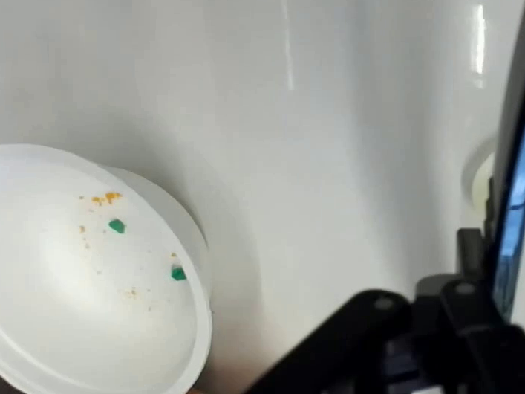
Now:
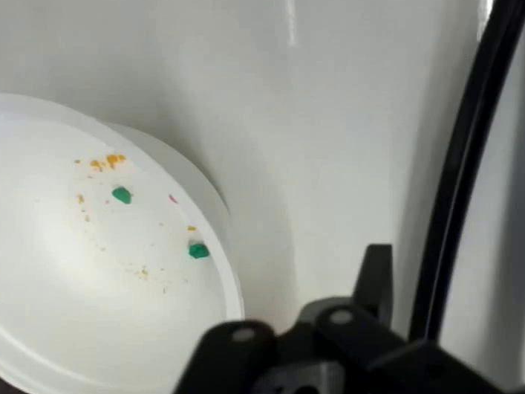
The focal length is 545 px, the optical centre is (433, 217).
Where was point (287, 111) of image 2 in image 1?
[255, 157]
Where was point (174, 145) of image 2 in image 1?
[162, 184]
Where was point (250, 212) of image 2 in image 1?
[224, 241]
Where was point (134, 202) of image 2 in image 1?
[127, 232]
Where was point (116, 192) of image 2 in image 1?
[112, 224]
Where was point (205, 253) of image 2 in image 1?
[183, 276]
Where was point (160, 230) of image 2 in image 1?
[148, 256]
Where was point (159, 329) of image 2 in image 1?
[144, 343]
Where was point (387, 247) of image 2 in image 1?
moved
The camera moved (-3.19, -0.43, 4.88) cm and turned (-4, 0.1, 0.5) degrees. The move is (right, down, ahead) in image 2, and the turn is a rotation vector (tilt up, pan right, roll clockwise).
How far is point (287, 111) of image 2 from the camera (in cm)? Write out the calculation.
In image 1: (255, 157)
Lens distortion: small
Without the rotation = (255, 157) rotated by (4, -0.1, -0.5) degrees = (251, 120)
Parallax in x = 251 − 287 = -36 px
Pixels from centre = 251 − 433 = -182 px
Depth = (focal length × move right − pixels from centre × move ahead) / parallax = (545 × (-3.19) − (-182) × 4.88) / (-36) = (-1738.55 − (-888.16)) / (-36) = -850.39 / (-36) = 23.6 cm
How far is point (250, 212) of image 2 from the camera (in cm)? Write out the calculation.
In image 1: (224, 241)
Lens distortion: small
Without the rotation = (224, 241) rotated by (4, -0.1, -0.5) degrees = (223, 205)
Parallax in x = 223 − 250 = -27 px
Pixels from centre = 223 − 433 = -210 px
Depth = (focal length × move right − pixels from centre × move ahead) / parallax = (545 × (-3.19) − (-210) × 4.88) / (-27) = (-1738.55 − (-1024.8)) / (-27) = -713.75 / (-27) = 26.4 cm
